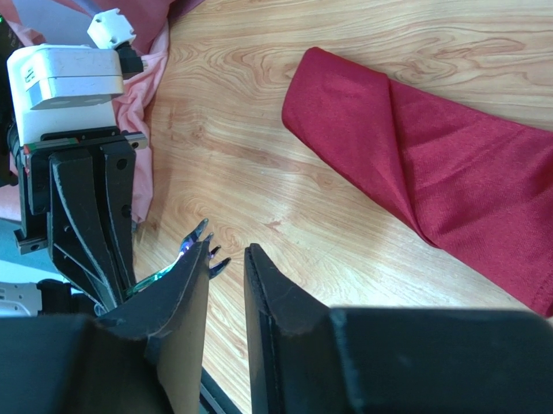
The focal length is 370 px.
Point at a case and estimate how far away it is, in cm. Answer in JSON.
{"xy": [459, 172], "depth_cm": 23.8}
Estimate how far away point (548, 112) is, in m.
0.214
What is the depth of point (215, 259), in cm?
45.6
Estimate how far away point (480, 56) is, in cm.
24.5
